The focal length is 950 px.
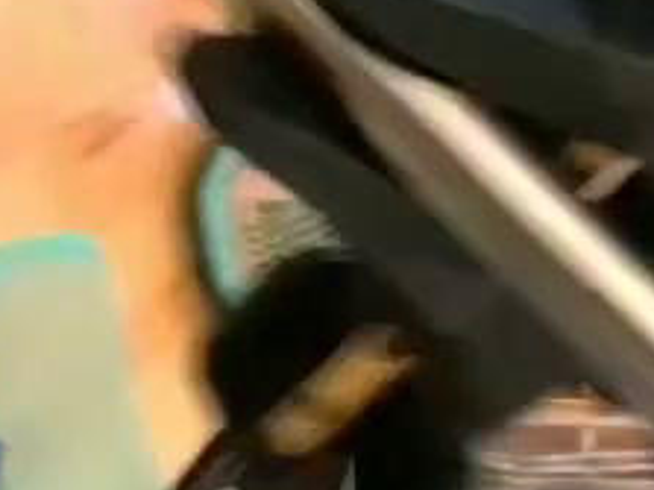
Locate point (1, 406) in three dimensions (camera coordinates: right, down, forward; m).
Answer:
(-0.125, 0.064, 0.383)

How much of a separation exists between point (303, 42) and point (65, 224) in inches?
12.67

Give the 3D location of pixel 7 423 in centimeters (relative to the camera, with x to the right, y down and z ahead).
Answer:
(-12.4, 7.1, 38.4)

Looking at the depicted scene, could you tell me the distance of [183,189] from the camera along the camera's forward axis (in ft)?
1.668

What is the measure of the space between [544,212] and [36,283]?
0.322m

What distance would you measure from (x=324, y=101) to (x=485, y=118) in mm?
21

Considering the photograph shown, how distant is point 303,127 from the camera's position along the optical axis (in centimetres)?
12.6

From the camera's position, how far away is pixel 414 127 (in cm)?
12.1

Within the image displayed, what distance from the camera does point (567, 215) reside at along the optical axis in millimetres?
119

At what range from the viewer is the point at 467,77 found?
12.2cm

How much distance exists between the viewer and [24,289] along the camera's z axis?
1.314 feet

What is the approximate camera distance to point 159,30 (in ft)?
1.621

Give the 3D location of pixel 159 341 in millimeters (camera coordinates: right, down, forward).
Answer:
(-82, 49, 484)

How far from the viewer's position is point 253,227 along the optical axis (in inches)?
20.32

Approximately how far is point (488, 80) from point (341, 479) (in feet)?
0.183

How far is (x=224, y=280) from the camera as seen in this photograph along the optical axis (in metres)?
0.514
